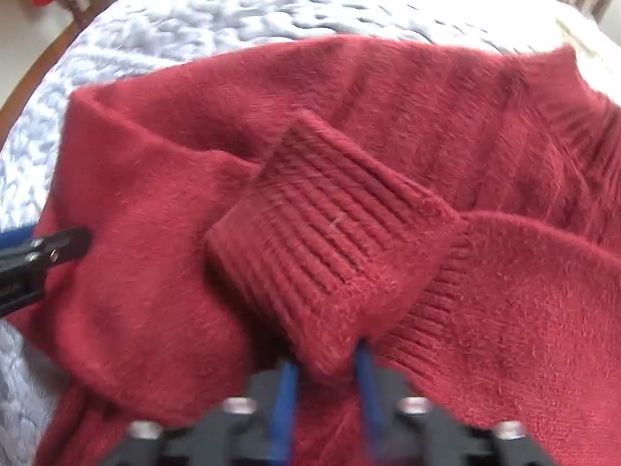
1. Would a gripper starting at the left edge of the image have more or less risk of hitting the dark red knit sweater seen at (471, 213) than one at the right edge?
less
2. To push the dark red knit sweater seen at (471, 213) off the nearer of the photo's left and right edges, which side of it do I poke, left or right?
left
